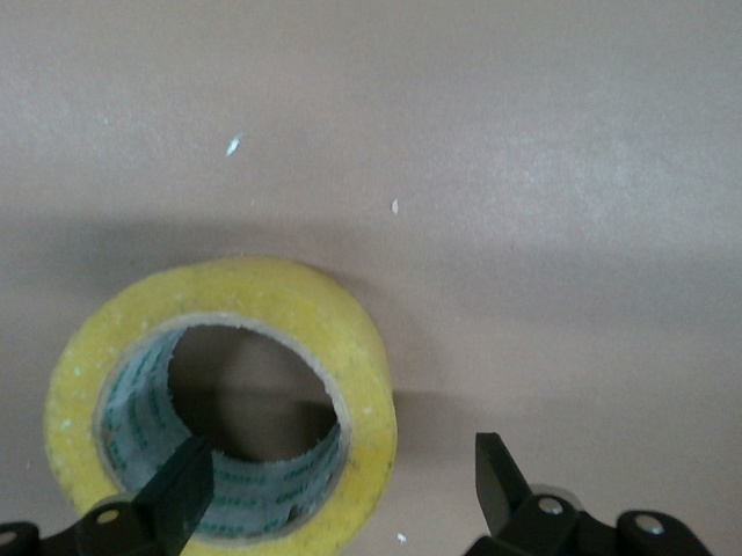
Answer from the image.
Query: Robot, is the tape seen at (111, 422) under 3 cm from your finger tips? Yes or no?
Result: no
